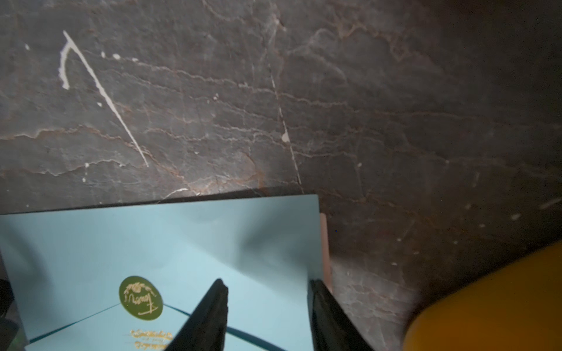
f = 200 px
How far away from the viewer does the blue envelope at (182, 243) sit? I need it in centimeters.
11.2
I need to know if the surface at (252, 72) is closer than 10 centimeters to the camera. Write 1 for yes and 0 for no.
1
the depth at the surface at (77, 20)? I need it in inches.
3.5
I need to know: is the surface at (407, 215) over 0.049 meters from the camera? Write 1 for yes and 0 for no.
1
